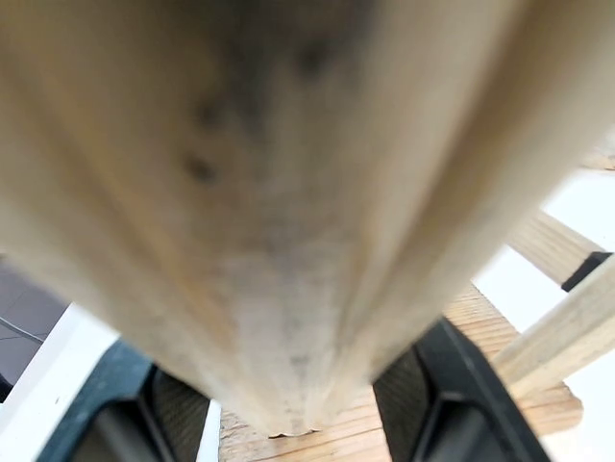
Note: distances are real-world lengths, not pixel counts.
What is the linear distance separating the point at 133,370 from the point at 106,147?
46 mm

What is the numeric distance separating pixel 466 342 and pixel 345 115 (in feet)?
0.18

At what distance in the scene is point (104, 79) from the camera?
31mm

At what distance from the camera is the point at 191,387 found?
0.07 m

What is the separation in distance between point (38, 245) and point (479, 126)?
0.192 ft

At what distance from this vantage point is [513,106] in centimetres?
3.4

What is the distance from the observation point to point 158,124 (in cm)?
3.3

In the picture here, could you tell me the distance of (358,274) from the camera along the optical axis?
47 millimetres

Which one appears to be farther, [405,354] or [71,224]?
[405,354]

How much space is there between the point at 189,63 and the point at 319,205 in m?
0.02

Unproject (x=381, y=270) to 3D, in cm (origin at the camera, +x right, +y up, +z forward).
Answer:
(1.3, -0.4, 4.8)

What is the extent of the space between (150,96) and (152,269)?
2.4 centimetres

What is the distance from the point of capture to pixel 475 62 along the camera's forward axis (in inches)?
1.23

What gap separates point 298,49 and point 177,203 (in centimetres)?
2.3

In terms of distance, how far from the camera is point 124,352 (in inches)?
2.46

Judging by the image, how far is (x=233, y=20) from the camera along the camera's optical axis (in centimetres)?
2.9

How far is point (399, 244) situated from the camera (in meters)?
0.04

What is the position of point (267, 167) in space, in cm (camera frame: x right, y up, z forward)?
(-0.4, 1.0, 3.5)

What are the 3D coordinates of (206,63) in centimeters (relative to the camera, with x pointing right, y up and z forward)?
(-1.0, 1.9, 3.1)
